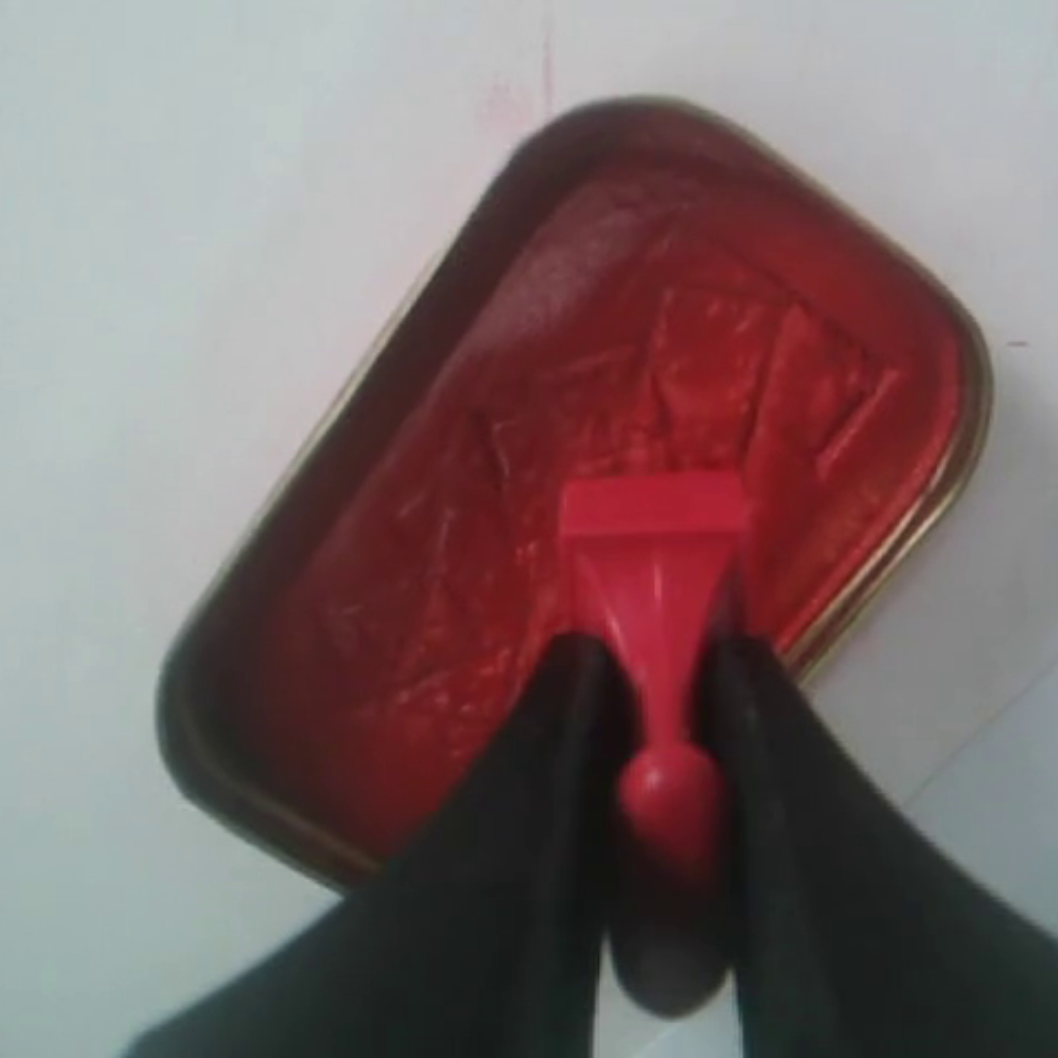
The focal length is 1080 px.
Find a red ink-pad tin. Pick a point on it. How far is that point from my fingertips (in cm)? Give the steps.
Where the fingertips would meet: pixel (666, 784), depth ≈ 12.0 cm
Red ink-pad tin: pixel (651, 303), depth ≈ 16.5 cm
Ahead = object depth − fingertip depth = 16.5 − 12.0 = 4.5 cm
Right of the fingertips ≈ -0.2 cm
Down from the fingertips ≈ -6.1 cm
Total distance = √(ahead² + right² + down²) = √(4.5² + (-0.2)² + (-6.1)²) = 7.6 cm
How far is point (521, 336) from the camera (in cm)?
16.6
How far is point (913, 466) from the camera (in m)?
0.170
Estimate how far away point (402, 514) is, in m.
0.171
